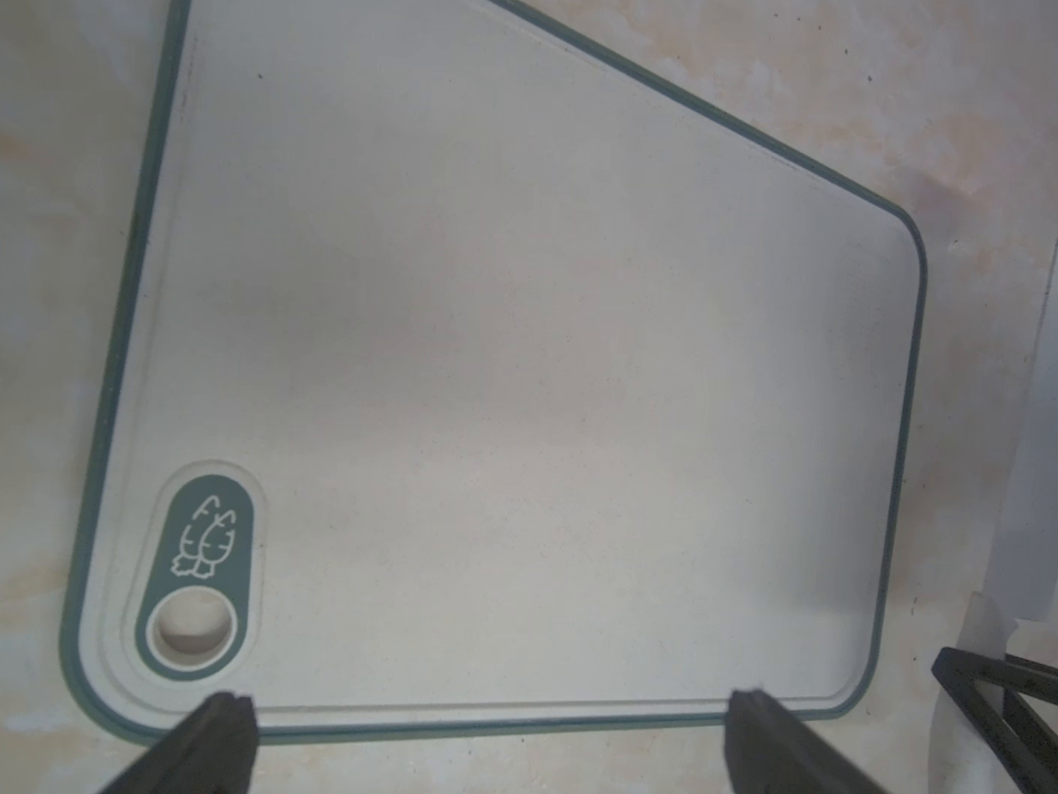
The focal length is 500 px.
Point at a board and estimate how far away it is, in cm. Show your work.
Location: (516, 375)
Endpoints: (457, 734), (556, 23)
Apparent span = √((556 - 457)² + (734 - 23)²) = 718 px
True span ≈ 28.8 cm
Depth = focal length · true span / apparent span = 500 · 28.8 / 718 = 20.1 cm
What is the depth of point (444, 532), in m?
0.20
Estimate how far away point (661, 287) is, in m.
0.24
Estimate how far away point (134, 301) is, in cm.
16.5
